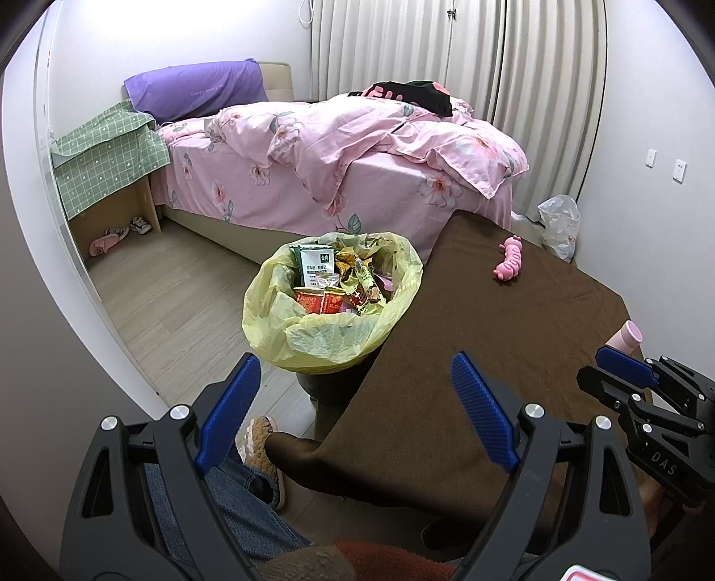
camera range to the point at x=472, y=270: 42.7 cm
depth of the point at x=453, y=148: 54.7 cm
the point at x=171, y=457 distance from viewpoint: 5.0 cm
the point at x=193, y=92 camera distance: 129.1 cm
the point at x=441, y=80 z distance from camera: 173.8 cm
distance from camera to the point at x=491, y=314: 35.4 cm
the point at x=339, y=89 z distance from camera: 219.7 cm
